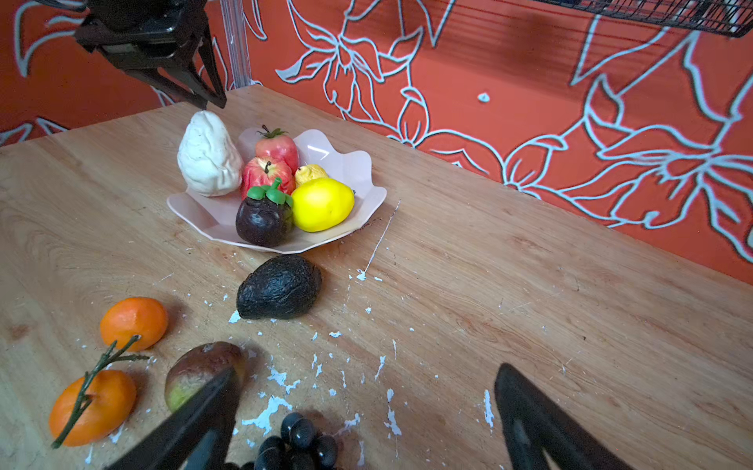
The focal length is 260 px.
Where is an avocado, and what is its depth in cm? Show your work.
Position in the image: (278, 291)
Endpoints: (239, 286), (320, 286)
Size in pixels = 320 - 239 = 81 px
Real size ≈ 7.6 cm
Depth = focal length · real size / size in pixels = 260 · 7.6 / 81 = 24.4 cm
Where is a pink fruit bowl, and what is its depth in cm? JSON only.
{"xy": [208, 214], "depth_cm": 31.4}
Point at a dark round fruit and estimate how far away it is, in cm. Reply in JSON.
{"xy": [302, 429], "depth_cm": 17.8}
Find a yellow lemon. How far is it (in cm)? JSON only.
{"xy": [322, 198], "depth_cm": 31.7}
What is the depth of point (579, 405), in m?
0.257
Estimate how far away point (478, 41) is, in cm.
45.7
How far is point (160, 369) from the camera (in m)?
0.230
